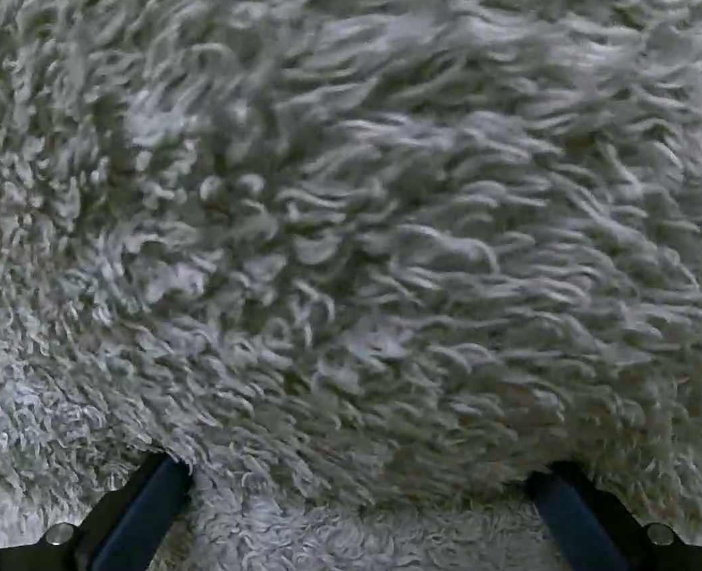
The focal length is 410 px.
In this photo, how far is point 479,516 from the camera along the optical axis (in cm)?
9.0

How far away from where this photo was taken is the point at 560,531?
0.08 m

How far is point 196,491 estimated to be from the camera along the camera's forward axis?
95 mm

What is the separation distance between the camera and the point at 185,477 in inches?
3.81

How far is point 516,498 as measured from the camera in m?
0.09

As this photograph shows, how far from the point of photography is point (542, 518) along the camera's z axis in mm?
87
